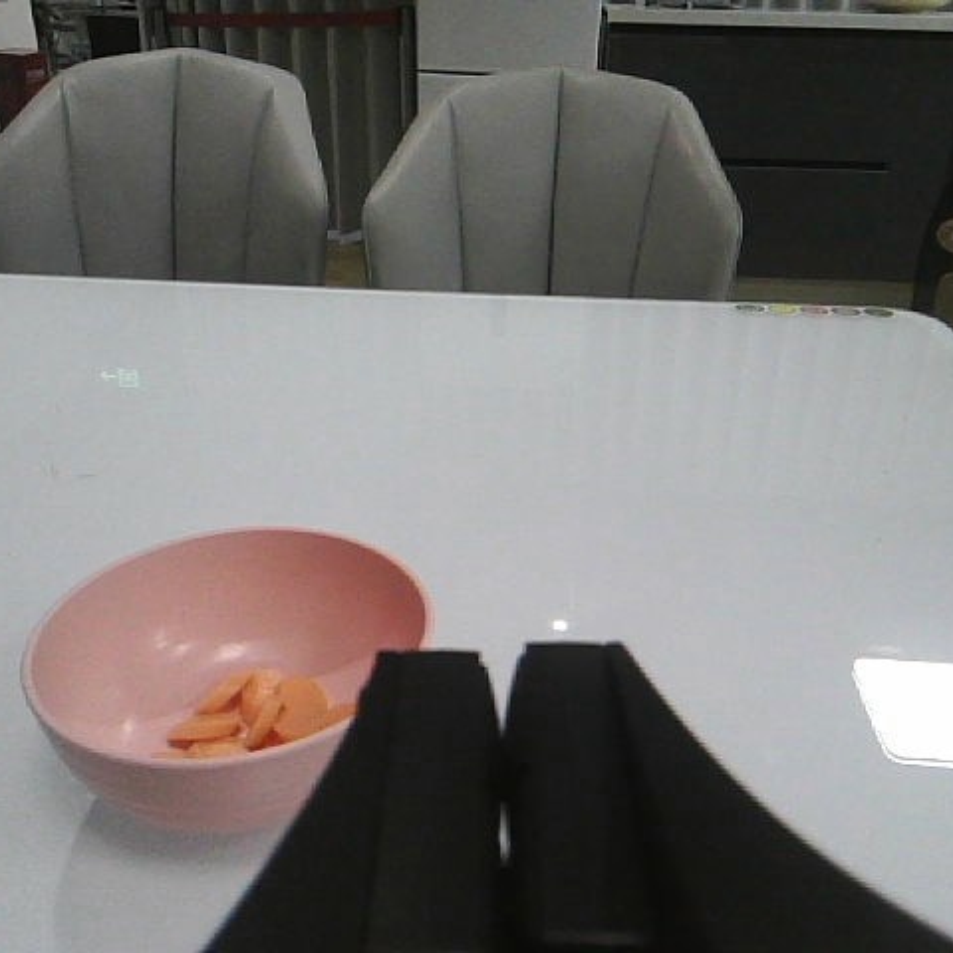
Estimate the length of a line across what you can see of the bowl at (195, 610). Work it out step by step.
Real span ≈ 12.5 cm
Opposite edges: (105, 800), (308, 530)
Span in pixels = sqrt((308 - 105)^2 + (800 - 530)^2) = 338 px
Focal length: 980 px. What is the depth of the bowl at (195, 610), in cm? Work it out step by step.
Depth = focal length * real span / span in pixels = 980 * 12.5 / 338 = 36.2 cm
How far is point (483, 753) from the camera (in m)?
0.097
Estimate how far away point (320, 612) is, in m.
0.390
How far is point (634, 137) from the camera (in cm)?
123.8
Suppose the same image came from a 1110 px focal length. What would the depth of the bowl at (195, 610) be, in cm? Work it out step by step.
Depth = focal length * real span / span in pixels = 1110 * 12.5 / 338 = 41.1 cm
